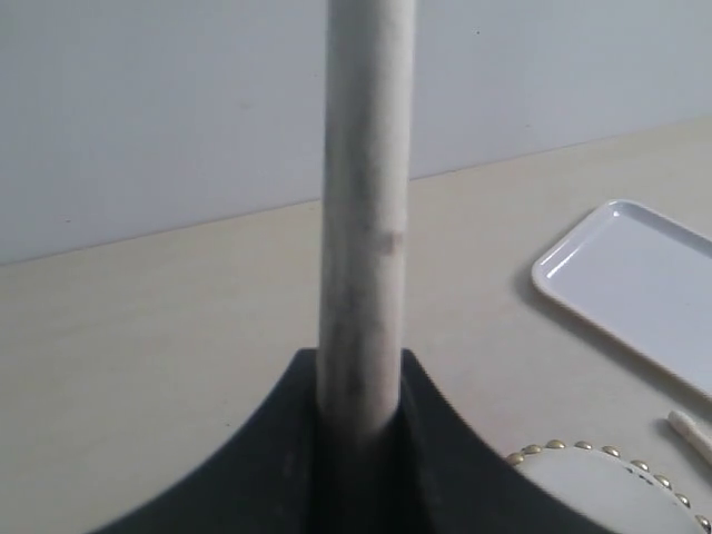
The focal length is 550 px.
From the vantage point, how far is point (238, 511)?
6.1cm

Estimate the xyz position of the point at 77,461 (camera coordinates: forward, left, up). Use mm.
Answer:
(386, 193, -153)

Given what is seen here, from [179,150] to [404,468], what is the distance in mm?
477

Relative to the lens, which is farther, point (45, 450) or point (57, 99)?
point (57, 99)

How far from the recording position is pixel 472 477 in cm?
7.1

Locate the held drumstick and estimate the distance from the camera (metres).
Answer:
(367,200), 0.077 metres

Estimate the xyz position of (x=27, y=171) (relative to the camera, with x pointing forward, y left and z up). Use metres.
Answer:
(0.472, 0.278, 0.060)

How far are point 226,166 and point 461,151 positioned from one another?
276mm

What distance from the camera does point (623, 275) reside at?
536 mm

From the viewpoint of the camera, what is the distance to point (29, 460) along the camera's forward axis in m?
0.386

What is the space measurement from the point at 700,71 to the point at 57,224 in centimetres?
77.2

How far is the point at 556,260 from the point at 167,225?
0.394 meters

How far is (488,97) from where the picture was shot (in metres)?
0.610

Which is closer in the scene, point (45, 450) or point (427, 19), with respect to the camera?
point (45, 450)

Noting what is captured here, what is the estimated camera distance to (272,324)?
0.481 metres

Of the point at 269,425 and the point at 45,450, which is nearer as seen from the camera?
the point at 269,425

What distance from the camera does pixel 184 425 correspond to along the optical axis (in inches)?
16.07

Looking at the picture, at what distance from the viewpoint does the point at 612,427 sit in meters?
0.419
